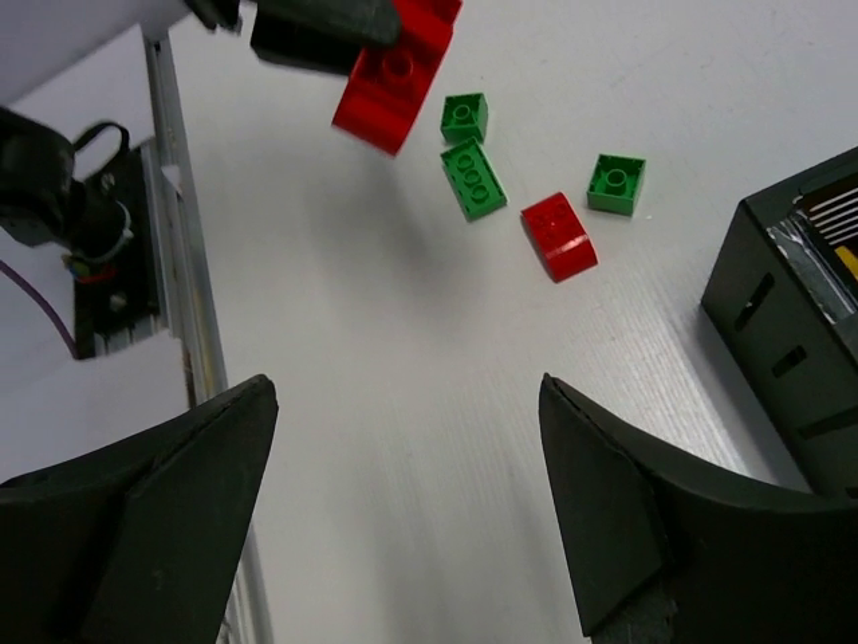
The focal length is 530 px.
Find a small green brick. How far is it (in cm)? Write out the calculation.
Pixel: (477, 188)
Edges: (454, 188), (491, 170)
Apparent span = sqrt((491 - 454)**2 + (188 - 170)**2) = 41 px
True span ~ 3.2 cm
Distance from the camera = focal length * true span / apparent span = 530 * 3.2 / 41 = 41.4 cm
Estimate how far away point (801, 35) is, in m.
0.363
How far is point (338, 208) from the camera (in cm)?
45.5
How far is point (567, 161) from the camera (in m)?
0.395
